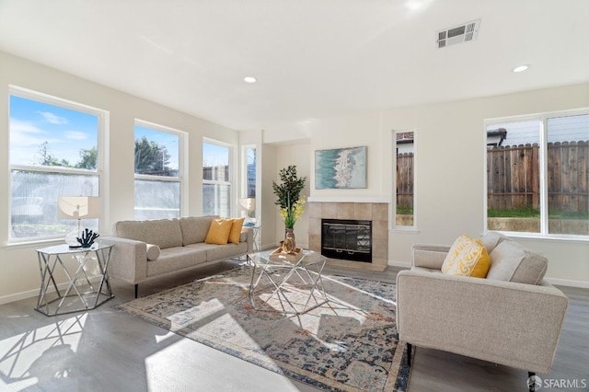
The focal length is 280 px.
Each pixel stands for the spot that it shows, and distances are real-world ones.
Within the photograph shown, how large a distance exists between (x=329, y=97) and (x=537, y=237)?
143 inches

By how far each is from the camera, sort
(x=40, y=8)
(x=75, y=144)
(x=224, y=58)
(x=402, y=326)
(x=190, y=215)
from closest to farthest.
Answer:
(x=402, y=326)
(x=40, y=8)
(x=224, y=58)
(x=75, y=144)
(x=190, y=215)

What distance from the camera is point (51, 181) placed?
344 cm

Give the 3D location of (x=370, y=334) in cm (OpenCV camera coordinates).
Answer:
(65, 118, 236)

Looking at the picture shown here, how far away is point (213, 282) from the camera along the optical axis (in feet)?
12.3

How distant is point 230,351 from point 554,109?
5.06 meters

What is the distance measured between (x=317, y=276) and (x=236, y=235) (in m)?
1.47

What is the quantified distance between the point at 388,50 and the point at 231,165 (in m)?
4.41

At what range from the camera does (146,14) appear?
232cm

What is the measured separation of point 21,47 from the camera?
2879 mm

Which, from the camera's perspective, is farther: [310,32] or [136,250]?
[136,250]

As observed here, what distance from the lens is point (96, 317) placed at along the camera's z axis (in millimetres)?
2648

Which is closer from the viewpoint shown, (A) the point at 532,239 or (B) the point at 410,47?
(B) the point at 410,47

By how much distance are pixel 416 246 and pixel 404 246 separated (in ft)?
5.19

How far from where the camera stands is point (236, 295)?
3219 mm

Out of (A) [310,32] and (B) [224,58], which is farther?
(B) [224,58]

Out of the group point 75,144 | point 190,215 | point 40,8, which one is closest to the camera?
point 40,8

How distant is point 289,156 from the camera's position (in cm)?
665

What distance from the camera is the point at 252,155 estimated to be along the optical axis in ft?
21.4

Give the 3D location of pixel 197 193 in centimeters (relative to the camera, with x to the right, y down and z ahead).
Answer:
(-187, -4, 532)

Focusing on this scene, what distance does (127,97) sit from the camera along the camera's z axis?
4.12 m

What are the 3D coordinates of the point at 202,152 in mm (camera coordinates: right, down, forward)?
(-1818, -859, 5438)

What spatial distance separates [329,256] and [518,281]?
3.83 metres
